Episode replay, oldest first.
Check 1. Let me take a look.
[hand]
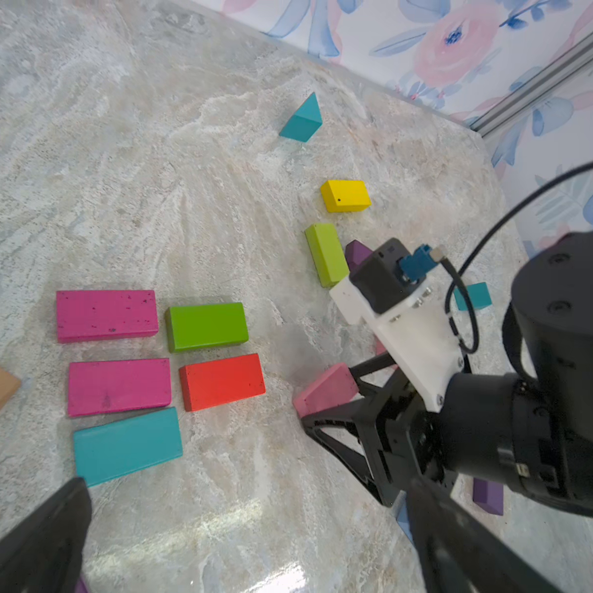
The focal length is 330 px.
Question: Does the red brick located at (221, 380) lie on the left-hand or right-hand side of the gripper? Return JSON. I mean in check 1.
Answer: {"value": "left"}

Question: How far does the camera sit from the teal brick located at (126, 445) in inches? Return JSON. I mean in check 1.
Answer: {"value_in": 7.8}

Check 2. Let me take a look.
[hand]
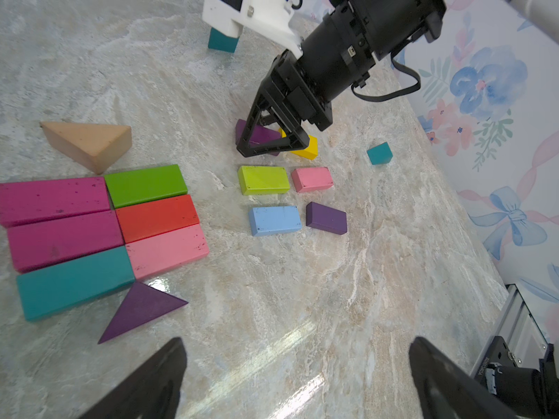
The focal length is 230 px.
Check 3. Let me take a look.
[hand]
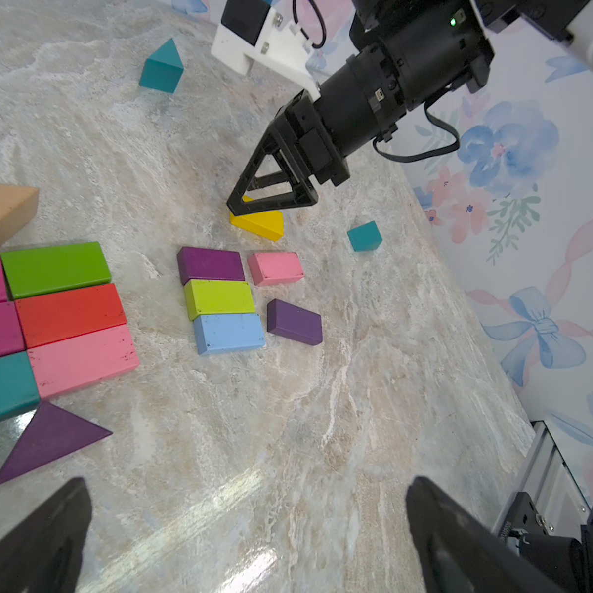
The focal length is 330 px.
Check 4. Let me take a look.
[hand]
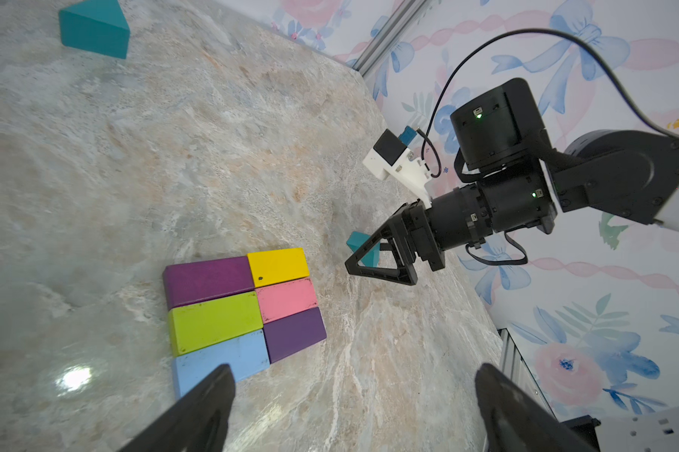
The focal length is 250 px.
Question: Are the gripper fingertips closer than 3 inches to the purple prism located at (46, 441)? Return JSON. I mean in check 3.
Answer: {"value": false}

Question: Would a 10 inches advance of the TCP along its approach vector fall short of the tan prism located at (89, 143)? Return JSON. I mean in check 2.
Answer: {"value": false}

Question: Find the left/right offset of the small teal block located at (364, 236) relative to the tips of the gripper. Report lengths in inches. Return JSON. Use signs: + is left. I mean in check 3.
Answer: {"left_in": -6.2}

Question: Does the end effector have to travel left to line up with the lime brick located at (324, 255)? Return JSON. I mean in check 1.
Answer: {"value": false}

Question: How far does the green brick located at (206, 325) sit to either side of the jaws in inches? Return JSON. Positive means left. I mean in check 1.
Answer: {"left_in": 1.3}

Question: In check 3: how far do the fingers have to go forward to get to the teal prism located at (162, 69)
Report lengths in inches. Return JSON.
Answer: {"value_in": 13.3}

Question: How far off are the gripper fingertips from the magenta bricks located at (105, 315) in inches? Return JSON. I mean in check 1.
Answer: {"value_in": 6.1}

